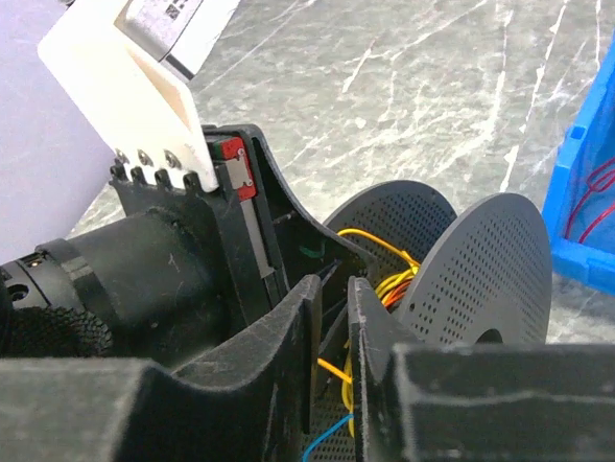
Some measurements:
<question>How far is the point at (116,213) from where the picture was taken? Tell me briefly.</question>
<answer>Estimated at 23.8 inches.</answer>
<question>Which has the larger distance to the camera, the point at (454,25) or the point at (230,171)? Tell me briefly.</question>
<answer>The point at (454,25), I'd say.</answer>
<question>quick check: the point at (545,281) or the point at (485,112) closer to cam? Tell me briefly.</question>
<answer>That would be the point at (545,281).</answer>
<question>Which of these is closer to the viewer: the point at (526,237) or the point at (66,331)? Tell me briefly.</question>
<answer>Pretty sure it's the point at (66,331).</answer>
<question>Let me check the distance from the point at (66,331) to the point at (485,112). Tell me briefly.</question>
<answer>Looks like 18.1 inches.</answer>
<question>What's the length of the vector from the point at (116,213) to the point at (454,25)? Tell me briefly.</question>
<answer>It comes to 19.5 inches.</answer>
